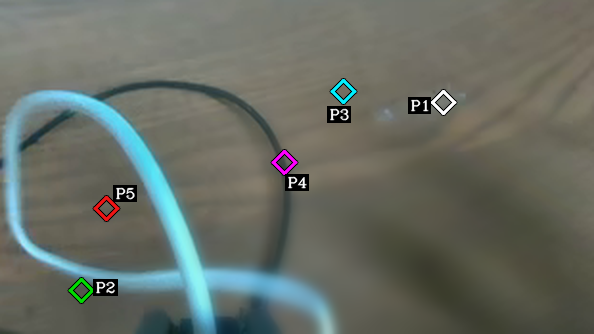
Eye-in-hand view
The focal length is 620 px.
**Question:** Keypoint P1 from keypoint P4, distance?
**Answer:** Approximately 14.2 cm

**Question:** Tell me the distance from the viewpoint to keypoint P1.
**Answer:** Approximately 48.3 cm

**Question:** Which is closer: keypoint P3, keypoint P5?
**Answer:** Keypoint P5

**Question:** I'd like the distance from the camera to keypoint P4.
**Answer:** Approximately 41.7 cm

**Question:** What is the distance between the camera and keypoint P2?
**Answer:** Approximately 33.6 cm

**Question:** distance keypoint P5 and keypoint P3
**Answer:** Approximately 19.5 cm

